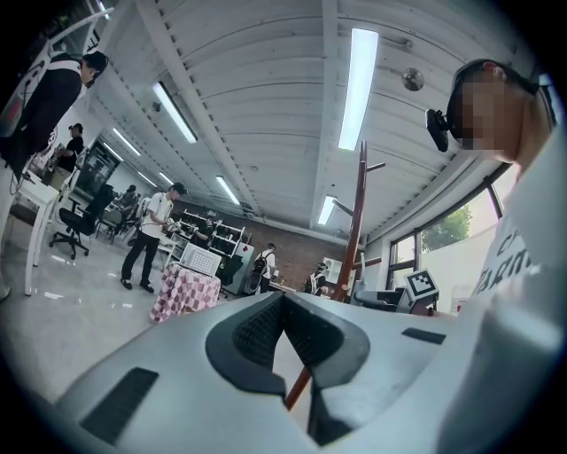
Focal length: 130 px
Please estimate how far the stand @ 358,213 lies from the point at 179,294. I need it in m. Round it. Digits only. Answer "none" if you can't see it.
1.6

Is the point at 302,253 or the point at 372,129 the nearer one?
point at 372,129

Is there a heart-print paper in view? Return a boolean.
False

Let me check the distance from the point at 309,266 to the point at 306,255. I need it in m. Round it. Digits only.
0.4

